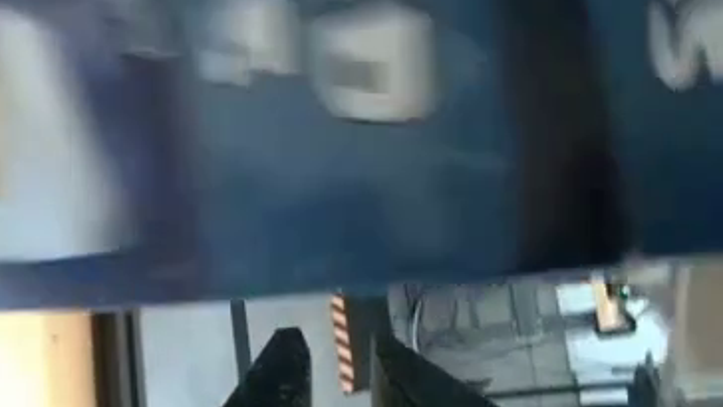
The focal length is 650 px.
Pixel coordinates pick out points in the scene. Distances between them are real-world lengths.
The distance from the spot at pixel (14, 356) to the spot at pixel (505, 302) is 291 cm.
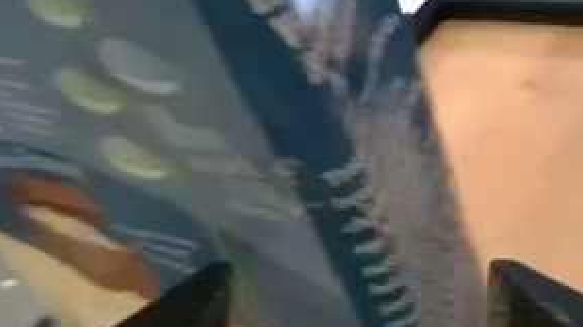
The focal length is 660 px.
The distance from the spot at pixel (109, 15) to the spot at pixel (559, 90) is 41 cm.
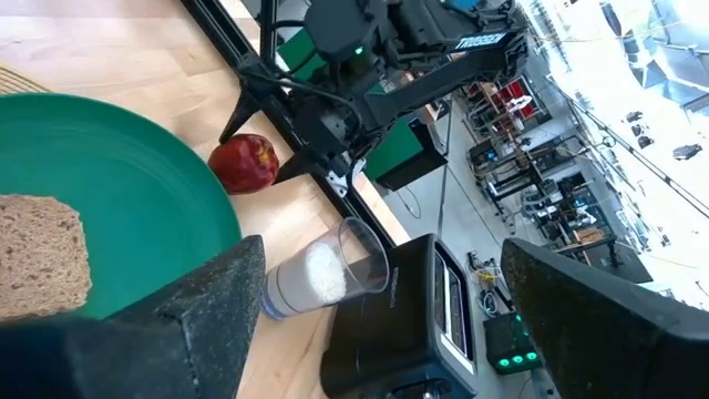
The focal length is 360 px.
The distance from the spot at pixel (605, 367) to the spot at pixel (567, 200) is 507 cm.
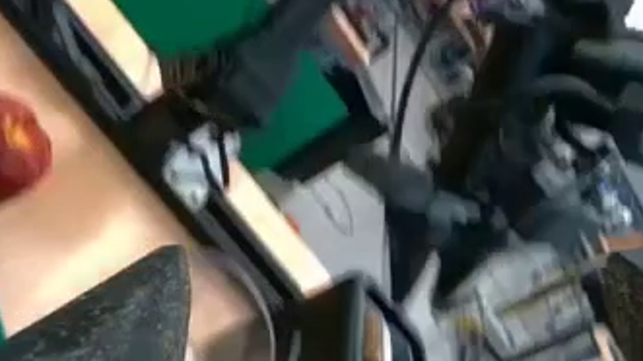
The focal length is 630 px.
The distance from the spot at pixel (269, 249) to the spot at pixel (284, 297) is 6 cm.
